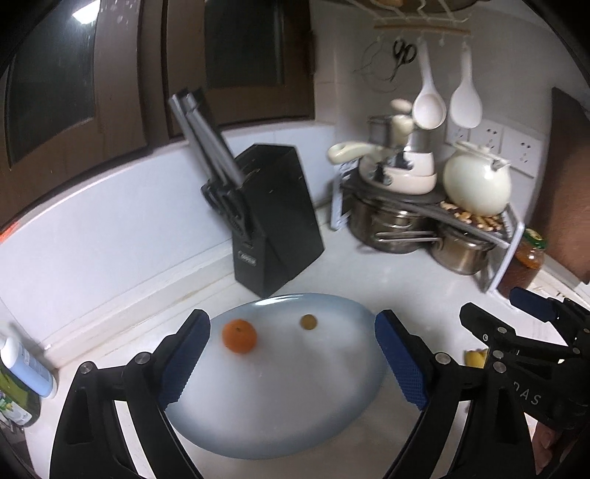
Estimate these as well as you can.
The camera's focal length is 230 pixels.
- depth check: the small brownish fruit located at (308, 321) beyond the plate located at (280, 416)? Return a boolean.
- true
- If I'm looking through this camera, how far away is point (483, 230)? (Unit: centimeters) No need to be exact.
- 30cm
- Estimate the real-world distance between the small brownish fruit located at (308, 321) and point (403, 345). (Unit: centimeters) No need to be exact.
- 24cm
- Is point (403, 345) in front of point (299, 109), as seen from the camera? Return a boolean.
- true
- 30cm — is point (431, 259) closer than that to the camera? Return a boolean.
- false
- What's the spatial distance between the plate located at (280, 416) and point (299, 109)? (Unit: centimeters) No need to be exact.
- 59cm
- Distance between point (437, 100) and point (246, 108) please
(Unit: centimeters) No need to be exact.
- 38cm
